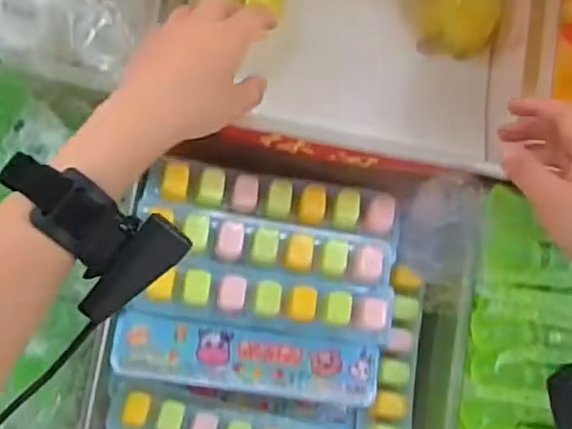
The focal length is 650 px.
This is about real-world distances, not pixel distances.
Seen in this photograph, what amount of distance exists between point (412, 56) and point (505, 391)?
30.0cm

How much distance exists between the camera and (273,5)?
55.8 centimetres

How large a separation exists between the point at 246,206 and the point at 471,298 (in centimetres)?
21.0

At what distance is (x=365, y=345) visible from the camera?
56.5cm

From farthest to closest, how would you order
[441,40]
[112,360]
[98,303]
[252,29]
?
[441,40]
[112,360]
[252,29]
[98,303]

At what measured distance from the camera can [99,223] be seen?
34.0cm

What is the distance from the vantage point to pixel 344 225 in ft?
1.90

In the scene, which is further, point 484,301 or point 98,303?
point 484,301

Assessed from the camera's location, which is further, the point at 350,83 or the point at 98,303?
the point at 350,83

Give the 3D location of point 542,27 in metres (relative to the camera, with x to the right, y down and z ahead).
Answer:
(0.201, -0.146, 0.540)

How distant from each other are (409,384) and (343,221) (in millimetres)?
164

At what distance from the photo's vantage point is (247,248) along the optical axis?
0.55 metres

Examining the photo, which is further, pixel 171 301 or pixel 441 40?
pixel 441 40

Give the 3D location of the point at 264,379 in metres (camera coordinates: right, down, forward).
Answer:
(-0.019, 0.140, 0.541)

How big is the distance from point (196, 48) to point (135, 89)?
5.4 cm

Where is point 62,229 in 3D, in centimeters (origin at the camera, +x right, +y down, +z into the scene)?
(-11.6, 0.8, 33.3)

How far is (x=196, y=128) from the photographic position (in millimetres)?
390

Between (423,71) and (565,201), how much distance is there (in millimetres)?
227

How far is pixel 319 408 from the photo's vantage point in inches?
22.96

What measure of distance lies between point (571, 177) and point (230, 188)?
10.61 inches

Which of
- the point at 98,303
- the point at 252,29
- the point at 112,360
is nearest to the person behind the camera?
the point at 98,303

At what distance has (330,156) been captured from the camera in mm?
549

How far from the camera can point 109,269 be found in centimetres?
35.9
